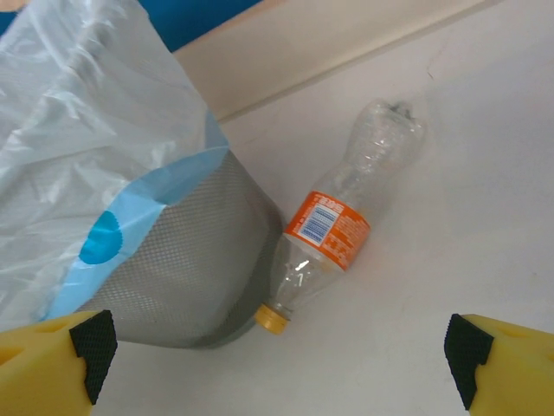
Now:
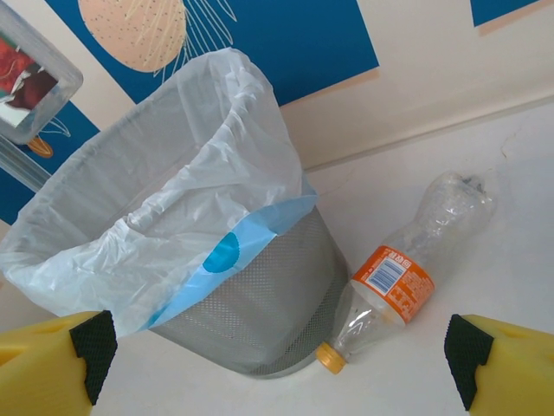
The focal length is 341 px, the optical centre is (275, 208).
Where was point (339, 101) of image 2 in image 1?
[253, 32]
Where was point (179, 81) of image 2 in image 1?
[35, 17]
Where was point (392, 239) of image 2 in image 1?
[322, 183]
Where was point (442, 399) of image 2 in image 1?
[385, 339]
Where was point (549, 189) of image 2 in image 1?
[475, 108]
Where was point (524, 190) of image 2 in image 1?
[451, 112]
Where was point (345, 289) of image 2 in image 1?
[279, 243]
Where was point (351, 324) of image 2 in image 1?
[288, 280]
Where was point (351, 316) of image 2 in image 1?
[287, 273]
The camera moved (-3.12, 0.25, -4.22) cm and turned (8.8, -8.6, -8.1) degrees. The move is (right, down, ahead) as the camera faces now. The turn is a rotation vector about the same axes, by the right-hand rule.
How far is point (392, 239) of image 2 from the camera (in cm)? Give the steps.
In image 1: (322, 183)
Lens distortion: small
With the camera's turn undone = (322, 183) rotated by (-8.8, 8.6, 8.1) degrees = (375, 246)
Parallax in x = 375 - 392 = -17 px
Pixels from centre = 375 - 275 = 100 px
Depth = (focal length * move right - pixels from centre * move ahead) / parallax = (341 * (-3.12) - 100 * (-4.22)) / (-17) = (-1063.92 - (-422)) / (-17) = -641.92 / (-17) = 37.8 cm
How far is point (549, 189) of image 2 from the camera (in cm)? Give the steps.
In image 1: (475, 108)
Lens distortion: small
With the camera's turn undone = (475, 108) rotated by (-8.8, 8.6, 8.1) degrees = (554, 190)
Parallax in x = 554 - 549 = 5 px, too small to triangulate
Estimated depth: about 37.7 cm
